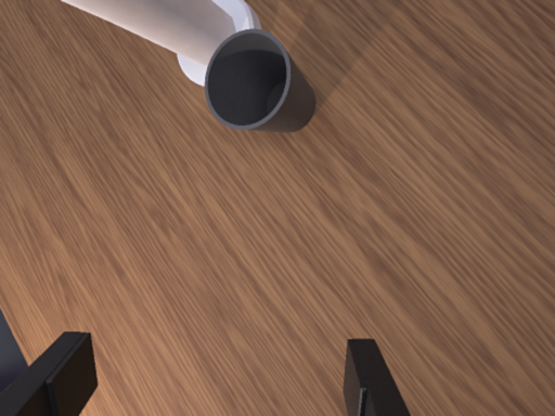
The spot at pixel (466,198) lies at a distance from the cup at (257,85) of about 198 mm.
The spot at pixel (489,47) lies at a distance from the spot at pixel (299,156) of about 169 mm.
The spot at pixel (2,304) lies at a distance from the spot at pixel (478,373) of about 622 mm.
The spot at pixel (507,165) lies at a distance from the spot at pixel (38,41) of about 574 mm.
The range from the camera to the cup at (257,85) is 330 mm.
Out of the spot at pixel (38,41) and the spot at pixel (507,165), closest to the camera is the spot at pixel (507,165).
